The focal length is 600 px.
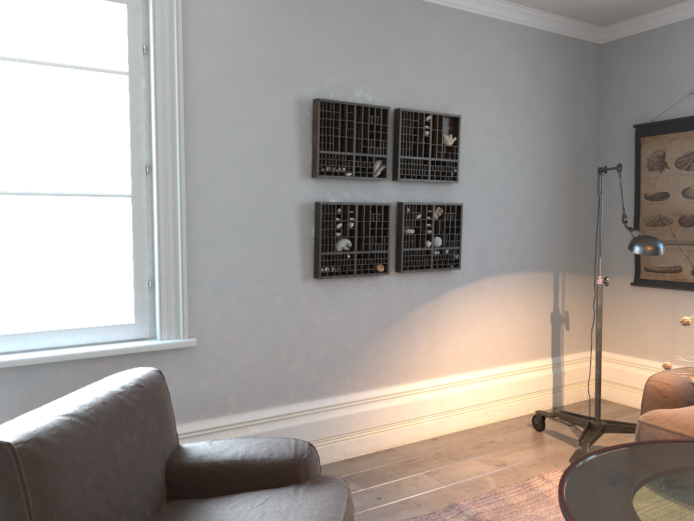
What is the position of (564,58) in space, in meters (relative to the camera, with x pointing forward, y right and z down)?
(4.27, 1.54, -1.41)

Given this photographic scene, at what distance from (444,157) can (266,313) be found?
145 centimetres

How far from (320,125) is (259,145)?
36 cm

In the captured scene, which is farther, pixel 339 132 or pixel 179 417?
pixel 339 132

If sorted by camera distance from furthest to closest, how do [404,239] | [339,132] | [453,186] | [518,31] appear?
[518,31] > [453,186] > [404,239] > [339,132]

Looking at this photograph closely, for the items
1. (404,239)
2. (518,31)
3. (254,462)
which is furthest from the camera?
(518,31)

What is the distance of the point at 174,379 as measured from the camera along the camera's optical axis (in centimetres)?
290

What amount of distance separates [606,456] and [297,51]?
2.38m

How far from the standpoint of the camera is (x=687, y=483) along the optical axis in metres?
1.91

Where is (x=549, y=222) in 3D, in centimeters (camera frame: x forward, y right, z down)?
(426, 143, -24)

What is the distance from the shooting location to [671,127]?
4003 millimetres

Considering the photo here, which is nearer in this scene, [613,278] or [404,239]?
[404,239]

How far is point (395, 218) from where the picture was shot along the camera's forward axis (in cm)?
355

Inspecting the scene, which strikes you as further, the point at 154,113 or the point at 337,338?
the point at 337,338

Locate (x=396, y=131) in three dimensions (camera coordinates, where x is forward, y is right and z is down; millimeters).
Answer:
(3476, 284, -724)

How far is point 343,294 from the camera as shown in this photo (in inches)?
133

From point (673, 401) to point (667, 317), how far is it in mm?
1349

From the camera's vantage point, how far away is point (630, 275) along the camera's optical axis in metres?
4.34

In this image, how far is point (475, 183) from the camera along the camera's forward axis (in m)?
3.87

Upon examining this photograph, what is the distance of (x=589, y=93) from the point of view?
4.44m

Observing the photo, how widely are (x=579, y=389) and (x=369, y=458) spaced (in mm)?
1920

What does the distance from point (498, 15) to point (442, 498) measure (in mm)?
2951

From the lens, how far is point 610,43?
4.41 meters
